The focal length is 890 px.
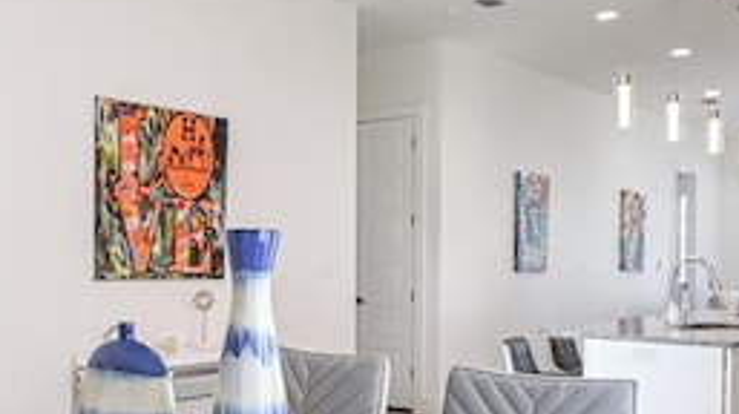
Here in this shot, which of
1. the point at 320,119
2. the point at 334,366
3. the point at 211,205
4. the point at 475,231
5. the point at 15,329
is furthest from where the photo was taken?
the point at 475,231

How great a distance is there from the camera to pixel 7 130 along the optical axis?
12.3 feet

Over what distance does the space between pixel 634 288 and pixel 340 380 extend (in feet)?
26.5

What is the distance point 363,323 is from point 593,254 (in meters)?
3.05

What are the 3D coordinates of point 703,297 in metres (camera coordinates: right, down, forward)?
(3.71, 1.06, 10.67)

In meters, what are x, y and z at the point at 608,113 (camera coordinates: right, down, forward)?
(2.27, -0.88, 9.26)

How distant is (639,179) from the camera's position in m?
9.94

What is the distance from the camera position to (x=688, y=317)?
16.9ft

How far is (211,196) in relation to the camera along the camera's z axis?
4.71 meters

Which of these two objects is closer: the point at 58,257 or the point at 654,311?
the point at 58,257

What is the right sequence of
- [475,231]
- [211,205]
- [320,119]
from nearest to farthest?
[211,205] < [320,119] < [475,231]

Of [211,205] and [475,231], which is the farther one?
[475,231]

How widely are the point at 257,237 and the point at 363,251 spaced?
18.4 feet

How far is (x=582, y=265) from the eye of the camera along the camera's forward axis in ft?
28.6

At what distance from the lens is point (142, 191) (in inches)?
171

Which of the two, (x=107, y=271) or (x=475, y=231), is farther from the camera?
(x=475, y=231)

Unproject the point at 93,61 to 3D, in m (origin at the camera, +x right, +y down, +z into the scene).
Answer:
(-1.32, -0.69, 4.15)

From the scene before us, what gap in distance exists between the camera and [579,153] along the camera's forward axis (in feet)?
28.5

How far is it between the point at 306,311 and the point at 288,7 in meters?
1.81

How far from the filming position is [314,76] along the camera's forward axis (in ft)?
18.1

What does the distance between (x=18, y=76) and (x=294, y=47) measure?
1.94 meters

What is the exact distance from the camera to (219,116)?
482 centimetres

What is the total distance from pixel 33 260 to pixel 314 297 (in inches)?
79.0
